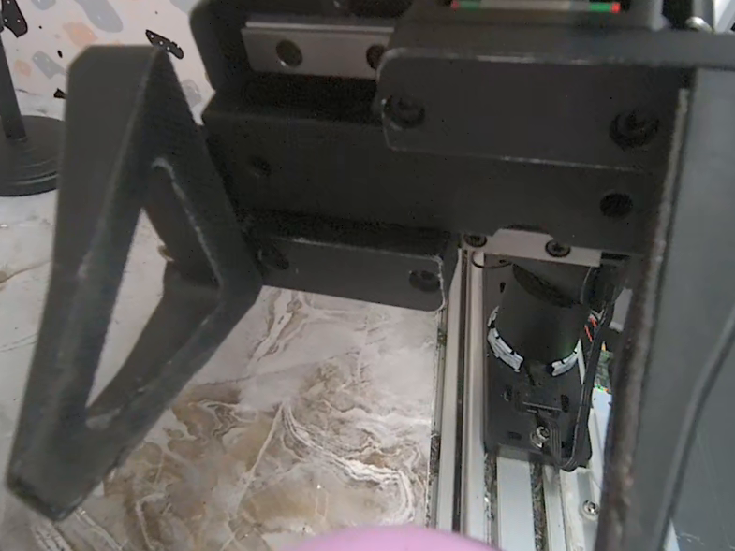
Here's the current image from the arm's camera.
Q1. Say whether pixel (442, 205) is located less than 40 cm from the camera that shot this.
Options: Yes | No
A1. Yes

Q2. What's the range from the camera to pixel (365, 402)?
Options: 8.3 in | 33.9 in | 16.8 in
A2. 16.8 in

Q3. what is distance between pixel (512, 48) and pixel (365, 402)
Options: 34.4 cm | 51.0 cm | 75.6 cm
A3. 34.4 cm

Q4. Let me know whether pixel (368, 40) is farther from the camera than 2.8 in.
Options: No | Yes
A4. Yes

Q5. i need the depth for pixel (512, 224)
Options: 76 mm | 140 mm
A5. 140 mm

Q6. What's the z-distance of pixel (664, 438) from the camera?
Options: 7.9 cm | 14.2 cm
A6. 7.9 cm

